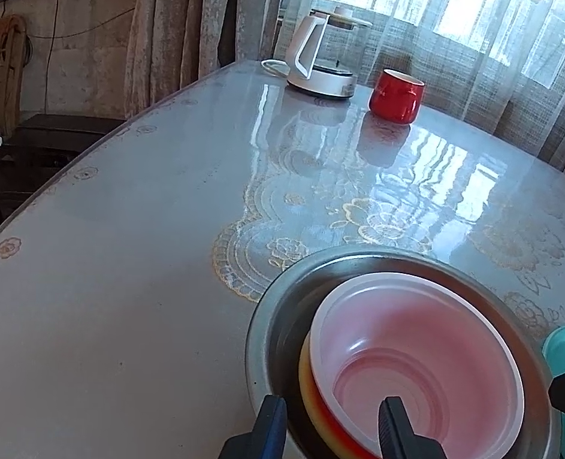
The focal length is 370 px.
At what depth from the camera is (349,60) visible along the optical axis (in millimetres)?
1021

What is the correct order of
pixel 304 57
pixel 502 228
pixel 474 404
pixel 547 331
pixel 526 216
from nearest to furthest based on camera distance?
pixel 474 404 → pixel 547 331 → pixel 502 228 → pixel 526 216 → pixel 304 57

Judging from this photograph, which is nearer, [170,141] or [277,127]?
[170,141]

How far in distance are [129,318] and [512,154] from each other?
2.798ft

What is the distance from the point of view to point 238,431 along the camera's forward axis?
0.553 feet

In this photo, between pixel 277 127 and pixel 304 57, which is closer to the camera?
pixel 277 127

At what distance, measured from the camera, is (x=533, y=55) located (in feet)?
2.886

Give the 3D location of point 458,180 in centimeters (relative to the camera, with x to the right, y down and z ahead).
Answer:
(25.3, -8.2, 49.6)

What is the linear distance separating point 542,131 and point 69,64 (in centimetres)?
178.3

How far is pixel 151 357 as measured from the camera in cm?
19.6

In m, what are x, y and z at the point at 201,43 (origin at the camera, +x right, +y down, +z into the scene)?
(-0.245, -0.552, 0.963)

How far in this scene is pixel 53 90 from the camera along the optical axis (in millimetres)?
1306

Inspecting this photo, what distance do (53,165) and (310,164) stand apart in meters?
1.147

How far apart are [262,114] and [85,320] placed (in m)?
0.408

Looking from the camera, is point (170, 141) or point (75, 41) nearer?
point (170, 141)

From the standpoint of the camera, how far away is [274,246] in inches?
11.53

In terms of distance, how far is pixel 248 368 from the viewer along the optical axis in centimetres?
14.3

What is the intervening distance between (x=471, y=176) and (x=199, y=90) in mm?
467

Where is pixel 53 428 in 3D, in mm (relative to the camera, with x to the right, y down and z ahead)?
(-128, 96, 148)

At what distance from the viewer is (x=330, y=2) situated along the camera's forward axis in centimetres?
97.8

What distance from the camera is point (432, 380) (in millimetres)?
192

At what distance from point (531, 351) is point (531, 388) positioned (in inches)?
1.00

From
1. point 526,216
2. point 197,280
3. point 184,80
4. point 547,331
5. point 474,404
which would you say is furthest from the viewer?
point 184,80
